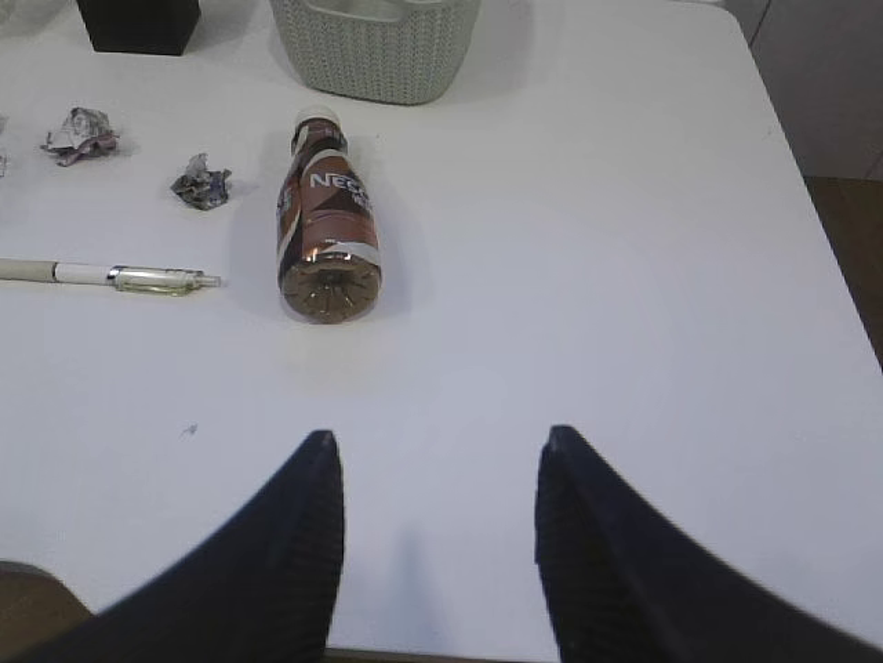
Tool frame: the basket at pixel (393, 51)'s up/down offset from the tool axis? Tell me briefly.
Moving 3.7 centimetres up aligns it.
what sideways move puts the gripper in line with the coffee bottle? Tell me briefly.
5.5 centimetres left or so.
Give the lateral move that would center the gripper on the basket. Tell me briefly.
2.3 centimetres left to line up with the basket.
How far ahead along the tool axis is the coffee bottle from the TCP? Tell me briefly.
Something like 24.5 centimetres.
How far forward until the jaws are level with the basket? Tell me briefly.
42.4 centimetres forward.
